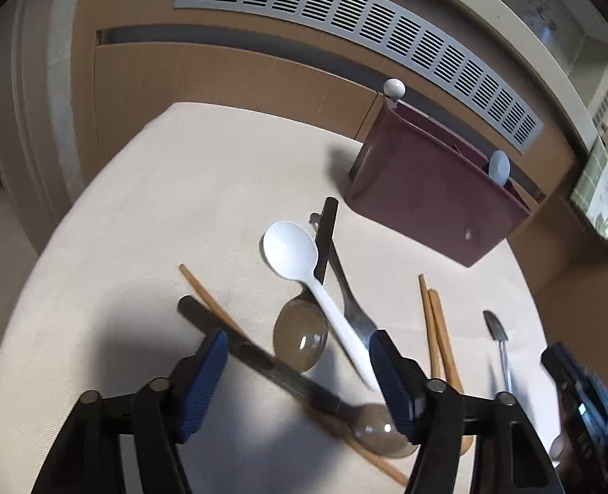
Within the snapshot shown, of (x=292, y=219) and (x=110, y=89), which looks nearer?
(x=292, y=219)

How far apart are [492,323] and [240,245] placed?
0.265m

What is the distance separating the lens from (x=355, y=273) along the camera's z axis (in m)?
0.198

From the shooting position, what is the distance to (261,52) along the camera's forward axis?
10.74 inches

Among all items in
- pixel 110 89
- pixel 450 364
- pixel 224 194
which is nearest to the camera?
pixel 450 364

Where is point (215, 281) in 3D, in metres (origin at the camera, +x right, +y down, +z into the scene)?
(-0.055, 0.021, 0.155)

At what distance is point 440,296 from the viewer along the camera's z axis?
0.710 feet

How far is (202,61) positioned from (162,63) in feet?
0.205

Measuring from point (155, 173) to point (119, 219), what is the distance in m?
0.060

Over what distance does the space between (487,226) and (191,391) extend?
0.277m

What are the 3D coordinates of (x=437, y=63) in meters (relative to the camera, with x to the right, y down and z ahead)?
(0.180, -0.250, 0.253)

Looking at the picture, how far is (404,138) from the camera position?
0.601 feet

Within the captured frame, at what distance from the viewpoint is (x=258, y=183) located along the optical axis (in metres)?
0.230

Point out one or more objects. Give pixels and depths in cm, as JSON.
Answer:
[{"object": "long dark-handled spoon", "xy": [280, 374], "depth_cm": 12.8}, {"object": "smoky translucent spoon", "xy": [301, 338], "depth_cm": 14.7}, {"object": "white plastic spoon", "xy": [292, 248], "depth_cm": 18.9}, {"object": "cream table", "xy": [127, 231], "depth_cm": 15.3}, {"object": "metal spoon", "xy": [354, 312], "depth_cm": 17.1}]

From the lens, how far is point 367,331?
163mm

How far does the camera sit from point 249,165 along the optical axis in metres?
0.242

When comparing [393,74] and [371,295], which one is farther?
[393,74]

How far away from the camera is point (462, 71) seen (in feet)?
0.827
